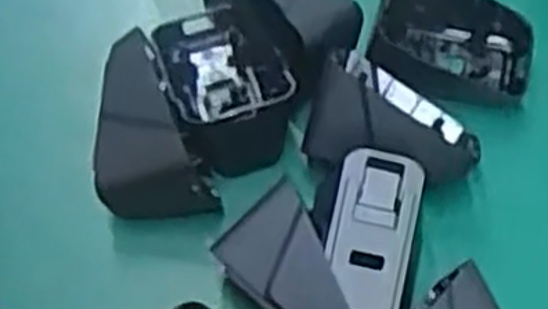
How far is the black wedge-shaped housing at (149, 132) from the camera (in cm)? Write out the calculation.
Edges: (130, 30), (212, 214)
Actual size ≈ 7.9 cm
Apparent size = √((212 - 130)² + (214 - 30)²) = 201 px
Focal length ≈ 950 px
Distance = focal length · actual size / apparent size = 950 · 7.9 / 201 = 37.3 cm
